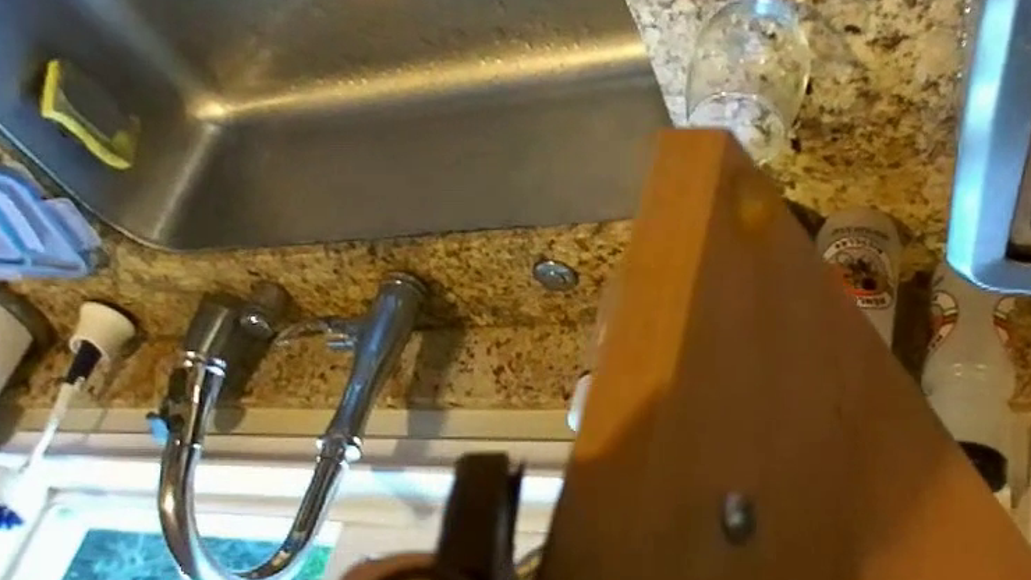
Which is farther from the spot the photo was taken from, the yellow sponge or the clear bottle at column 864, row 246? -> The yellow sponge is the more distant one.
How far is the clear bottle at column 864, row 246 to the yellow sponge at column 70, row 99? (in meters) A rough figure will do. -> I get 0.88 m.
